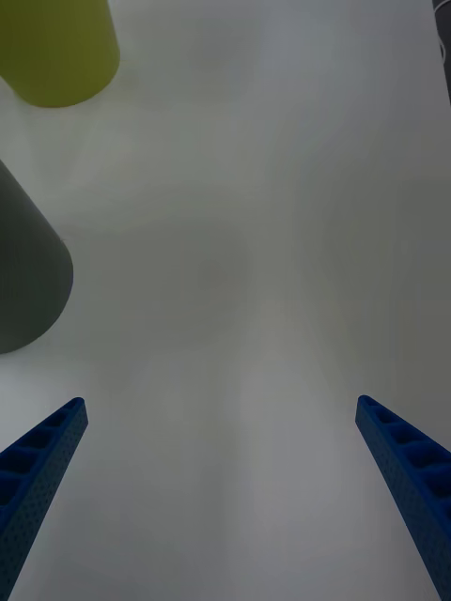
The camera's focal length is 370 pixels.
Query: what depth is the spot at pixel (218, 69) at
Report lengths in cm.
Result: 48.2 centimeters
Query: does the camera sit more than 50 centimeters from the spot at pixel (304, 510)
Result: nope
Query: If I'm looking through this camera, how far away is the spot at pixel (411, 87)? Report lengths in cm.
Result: 44.9 centimeters
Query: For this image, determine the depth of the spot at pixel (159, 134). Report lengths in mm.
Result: 458 millimeters
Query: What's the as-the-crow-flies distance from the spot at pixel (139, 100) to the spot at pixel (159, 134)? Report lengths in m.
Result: 0.064 meters
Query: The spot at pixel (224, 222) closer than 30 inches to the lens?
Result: yep
